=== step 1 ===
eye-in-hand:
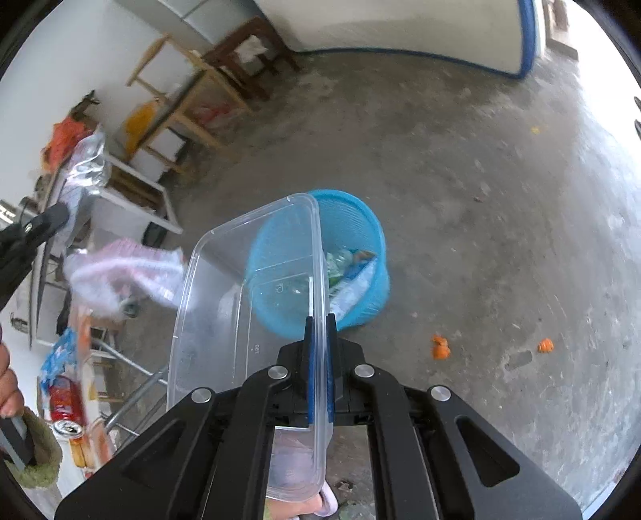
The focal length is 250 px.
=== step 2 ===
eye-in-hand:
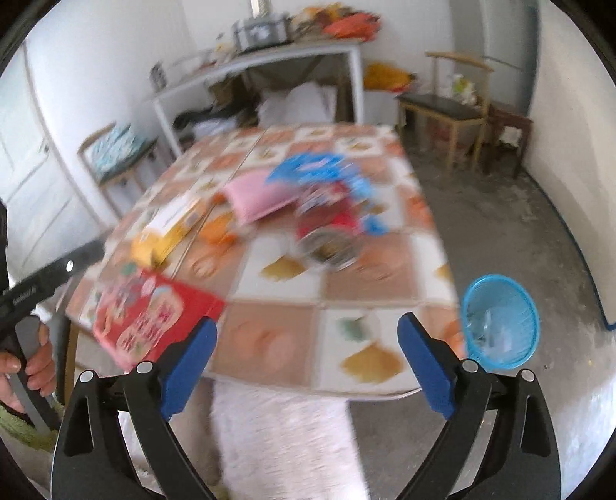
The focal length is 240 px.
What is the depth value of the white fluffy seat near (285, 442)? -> 6.3 inches
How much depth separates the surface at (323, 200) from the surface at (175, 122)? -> 37.0 inches
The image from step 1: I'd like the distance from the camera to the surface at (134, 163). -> 49.9 inches
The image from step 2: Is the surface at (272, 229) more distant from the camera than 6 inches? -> yes
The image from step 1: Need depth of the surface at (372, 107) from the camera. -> 28.0 inches
